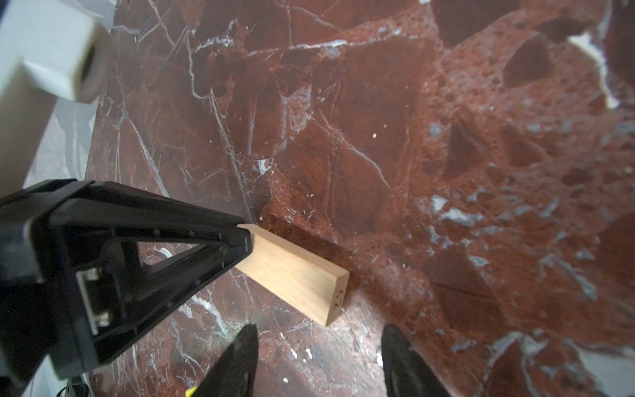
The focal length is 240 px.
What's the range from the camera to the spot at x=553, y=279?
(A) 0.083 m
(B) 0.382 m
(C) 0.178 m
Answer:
(A) 0.083 m
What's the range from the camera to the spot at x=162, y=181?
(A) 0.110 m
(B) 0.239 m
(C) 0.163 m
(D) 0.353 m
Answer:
(B) 0.239 m
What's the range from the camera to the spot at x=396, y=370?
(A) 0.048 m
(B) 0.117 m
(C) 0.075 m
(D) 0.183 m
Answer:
(C) 0.075 m
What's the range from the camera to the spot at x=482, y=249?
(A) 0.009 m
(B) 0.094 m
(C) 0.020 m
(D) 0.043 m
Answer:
(B) 0.094 m
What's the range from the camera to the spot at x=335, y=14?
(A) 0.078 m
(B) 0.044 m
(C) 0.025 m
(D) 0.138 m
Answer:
(D) 0.138 m
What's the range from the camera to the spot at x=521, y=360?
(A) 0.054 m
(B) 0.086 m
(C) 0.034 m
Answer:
(B) 0.086 m
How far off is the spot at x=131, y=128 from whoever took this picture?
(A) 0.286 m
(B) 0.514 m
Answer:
(A) 0.286 m
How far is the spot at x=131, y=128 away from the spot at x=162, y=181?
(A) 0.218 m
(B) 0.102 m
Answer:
(B) 0.102 m
